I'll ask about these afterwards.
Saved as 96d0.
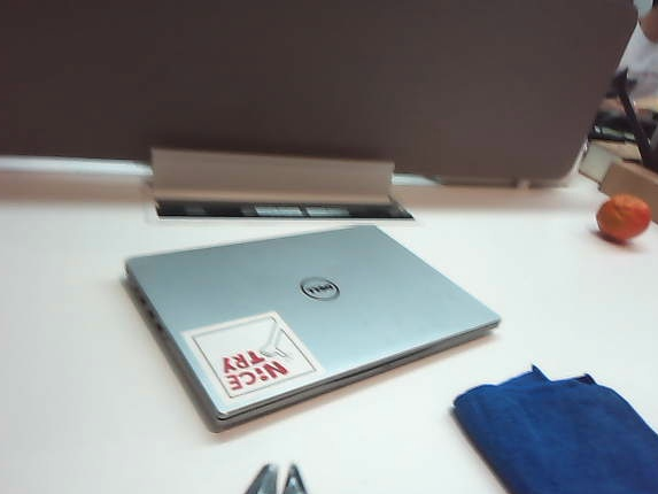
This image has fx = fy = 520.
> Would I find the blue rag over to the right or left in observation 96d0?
right
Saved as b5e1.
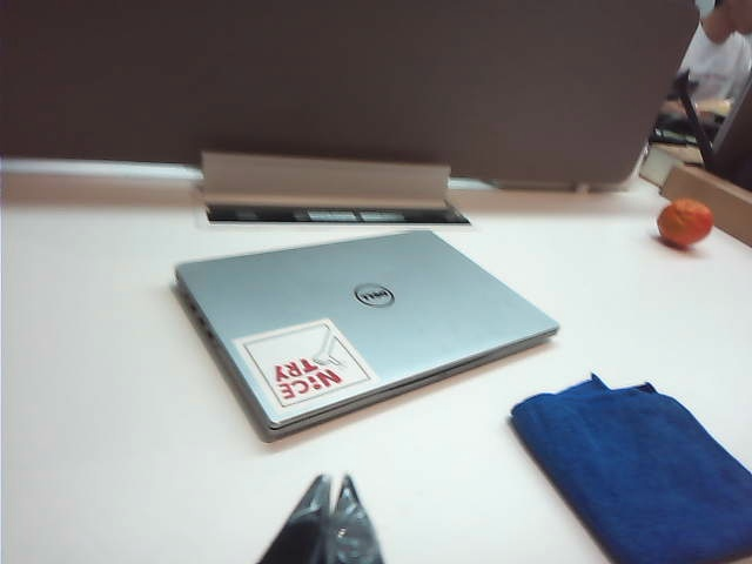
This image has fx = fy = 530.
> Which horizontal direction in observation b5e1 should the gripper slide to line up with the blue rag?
right
